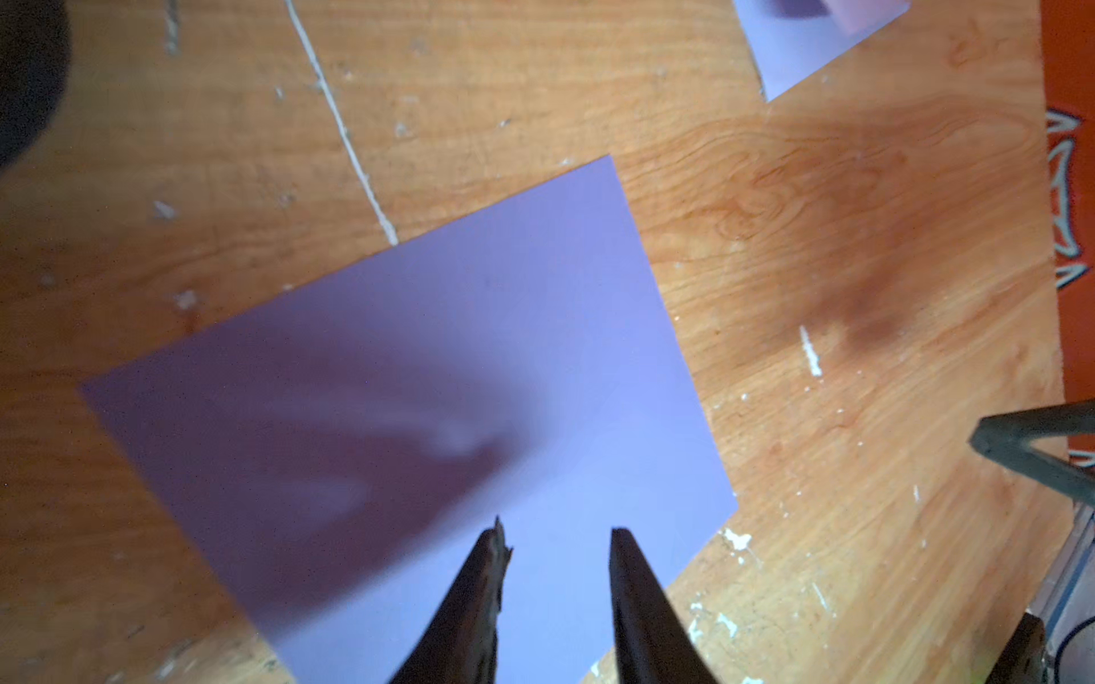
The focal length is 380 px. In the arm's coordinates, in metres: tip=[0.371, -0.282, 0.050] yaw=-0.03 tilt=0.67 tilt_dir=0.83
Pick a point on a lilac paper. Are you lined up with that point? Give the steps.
Lilac paper: pixel (469, 381)
Going straight down, the gripper lands at: (510, 505)
Offset right in the image ≈ -0.013 m
Offset up in the image ≈ 0.037 m
Image right, in the arm's axes = (cos(yaw), sin(yaw)) = (cos(-0.03), sin(-0.03)) = (1.000, -0.030)
Image up, in the arm's axes = (-sin(yaw), cos(yaw)) = (0.030, 1.000)
Move = offset right × image right + offset up × image up = -0.013 × (1.000, -0.030) + 0.037 × (0.030, 1.000) = (-0.012, 0.037) m
Goal = tip + move = (0.371, -0.282) + (-0.012, 0.037) = (0.359, -0.245) m
Length of the move = √((-0.012)² + 0.037²) = 0.039 m
Lined up (within 0.02 m)? 0.039 ≥ 0.02, so no
